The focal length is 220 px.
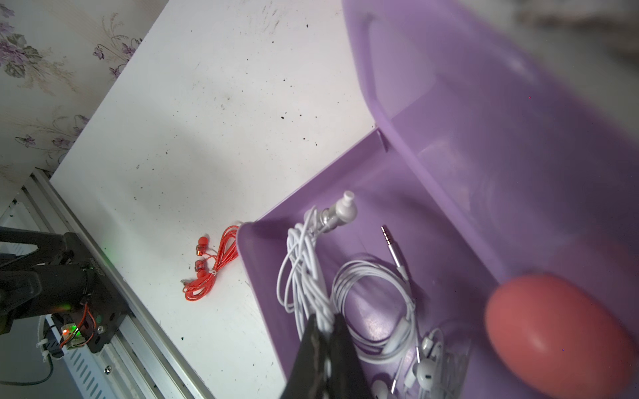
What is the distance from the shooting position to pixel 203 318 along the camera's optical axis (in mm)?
286

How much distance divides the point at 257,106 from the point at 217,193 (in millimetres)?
135

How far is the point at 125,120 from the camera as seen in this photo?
0.421m

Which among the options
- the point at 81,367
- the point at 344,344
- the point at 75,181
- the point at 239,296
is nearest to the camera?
the point at 344,344

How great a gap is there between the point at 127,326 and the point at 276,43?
0.451 metres

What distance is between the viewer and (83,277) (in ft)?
1.073

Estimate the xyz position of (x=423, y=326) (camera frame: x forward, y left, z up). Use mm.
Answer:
(153, -69, -82)

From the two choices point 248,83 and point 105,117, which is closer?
point 248,83

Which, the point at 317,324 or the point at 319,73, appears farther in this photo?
the point at 319,73

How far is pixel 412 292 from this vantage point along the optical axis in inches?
6.26

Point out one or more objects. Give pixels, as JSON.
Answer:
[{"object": "open purple drawer", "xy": [431, 180]}]

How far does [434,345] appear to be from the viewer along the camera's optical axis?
0.146 meters

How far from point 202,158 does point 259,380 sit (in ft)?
0.951

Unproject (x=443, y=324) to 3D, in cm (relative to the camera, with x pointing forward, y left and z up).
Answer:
(14.9, -8.1, -7.9)

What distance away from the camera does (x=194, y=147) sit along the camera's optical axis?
356 millimetres

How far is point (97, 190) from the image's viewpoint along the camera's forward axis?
1.305 feet

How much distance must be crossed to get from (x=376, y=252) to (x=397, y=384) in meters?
0.083

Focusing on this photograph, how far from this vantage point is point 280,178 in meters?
0.299
